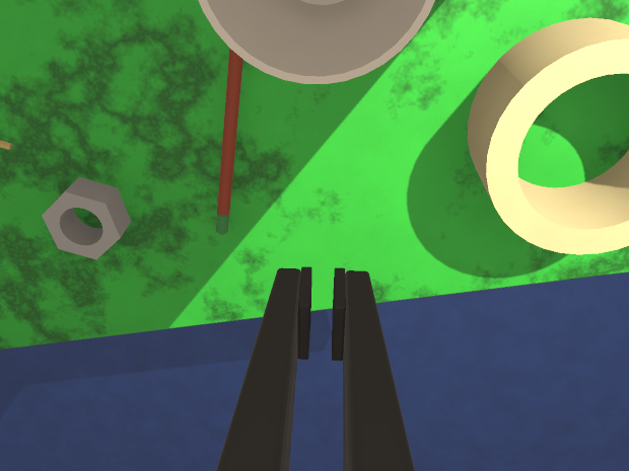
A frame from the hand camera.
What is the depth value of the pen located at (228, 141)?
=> 31.9 centimetres
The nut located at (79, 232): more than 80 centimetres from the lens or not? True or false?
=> False
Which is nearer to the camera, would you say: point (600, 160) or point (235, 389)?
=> Point (600, 160)
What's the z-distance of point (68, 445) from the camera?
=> 162.6 centimetres
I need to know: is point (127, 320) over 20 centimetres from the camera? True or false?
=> True
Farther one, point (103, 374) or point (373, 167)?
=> Point (103, 374)
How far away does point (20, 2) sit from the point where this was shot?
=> 29.4 centimetres
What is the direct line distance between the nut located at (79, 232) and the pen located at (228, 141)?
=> 10.8 centimetres
